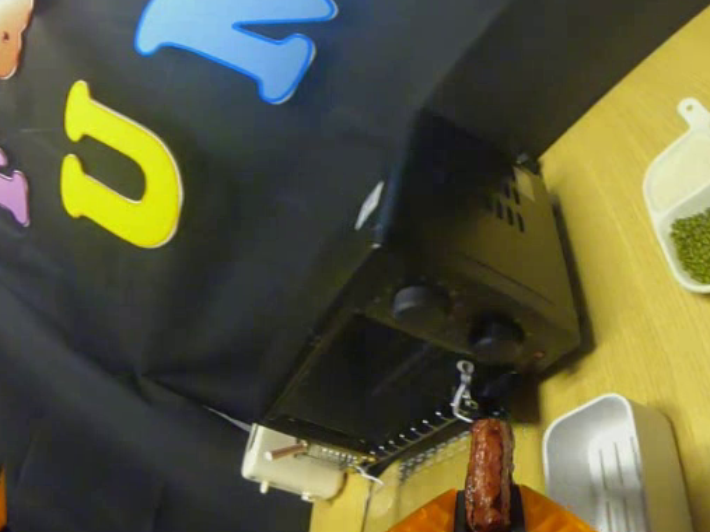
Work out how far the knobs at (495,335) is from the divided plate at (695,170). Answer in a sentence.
The knobs at (495,335) and the divided plate at (695,170) sit about 21 cm from each other.
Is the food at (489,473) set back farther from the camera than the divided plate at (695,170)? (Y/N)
N.
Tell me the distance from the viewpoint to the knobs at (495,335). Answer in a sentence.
From where the picture was taken, the knobs at (495,335) is about 29 cm away.
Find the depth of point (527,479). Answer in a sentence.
In this image, the depth of point (527,479) is roughly 30 cm.
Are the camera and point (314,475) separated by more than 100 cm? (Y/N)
N.
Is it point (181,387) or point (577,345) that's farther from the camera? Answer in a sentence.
Given point (181,387) and point (577,345), the farther one from the lens is point (181,387).
